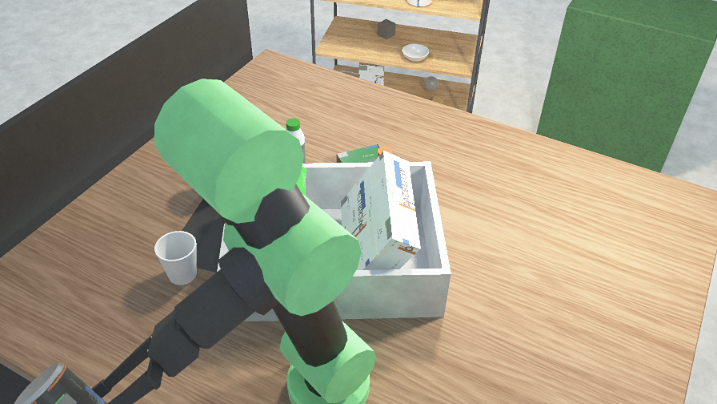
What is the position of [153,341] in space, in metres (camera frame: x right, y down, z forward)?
(-0.219, 0.149, 0.713)

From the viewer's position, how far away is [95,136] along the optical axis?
1.521 m

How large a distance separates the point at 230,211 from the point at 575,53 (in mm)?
1998

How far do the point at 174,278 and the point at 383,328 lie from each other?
1.321 ft

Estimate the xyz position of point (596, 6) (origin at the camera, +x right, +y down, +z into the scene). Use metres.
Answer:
(0.804, -0.658, 2.263)

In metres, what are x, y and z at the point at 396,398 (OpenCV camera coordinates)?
(0.063, 0.325, 1.108)

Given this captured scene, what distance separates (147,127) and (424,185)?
741 millimetres

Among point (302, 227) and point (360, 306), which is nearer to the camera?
point (302, 227)

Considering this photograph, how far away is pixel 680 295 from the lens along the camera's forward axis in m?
1.276

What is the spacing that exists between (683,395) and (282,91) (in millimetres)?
1153

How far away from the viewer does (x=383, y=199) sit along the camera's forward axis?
1.191m

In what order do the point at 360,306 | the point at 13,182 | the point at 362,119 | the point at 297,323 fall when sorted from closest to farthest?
the point at 297,323 → the point at 360,306 → the point at 13,182 → the point at 362,119

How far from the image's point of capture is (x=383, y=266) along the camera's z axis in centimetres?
116.5

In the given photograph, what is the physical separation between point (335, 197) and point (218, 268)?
1.124 ft

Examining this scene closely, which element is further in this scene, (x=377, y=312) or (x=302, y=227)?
(x=377, y=312)

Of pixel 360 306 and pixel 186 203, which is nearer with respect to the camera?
pixel 360 306

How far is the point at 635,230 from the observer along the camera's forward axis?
140.0 cm

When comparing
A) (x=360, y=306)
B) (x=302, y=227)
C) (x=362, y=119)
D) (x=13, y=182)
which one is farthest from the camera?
(x=362, y=119)

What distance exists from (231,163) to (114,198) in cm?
94.2

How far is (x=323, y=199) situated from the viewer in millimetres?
1410

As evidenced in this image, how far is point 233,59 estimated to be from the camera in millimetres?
1892

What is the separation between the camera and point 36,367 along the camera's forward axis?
3.746 ft

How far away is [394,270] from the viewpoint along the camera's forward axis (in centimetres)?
115.2
